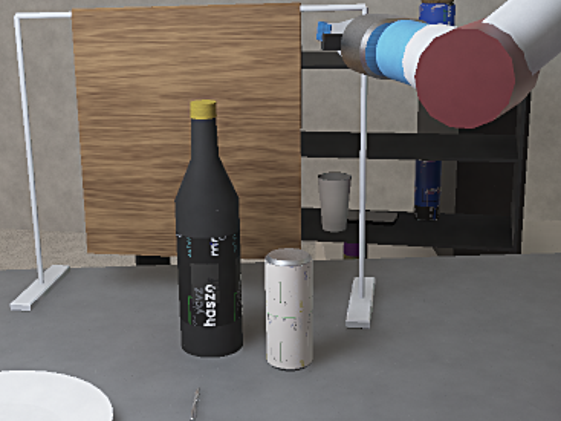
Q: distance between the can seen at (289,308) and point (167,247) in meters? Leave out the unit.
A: 0.28
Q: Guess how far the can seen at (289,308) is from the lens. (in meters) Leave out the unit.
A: 1.08
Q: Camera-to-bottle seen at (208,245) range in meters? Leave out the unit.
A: 1.10
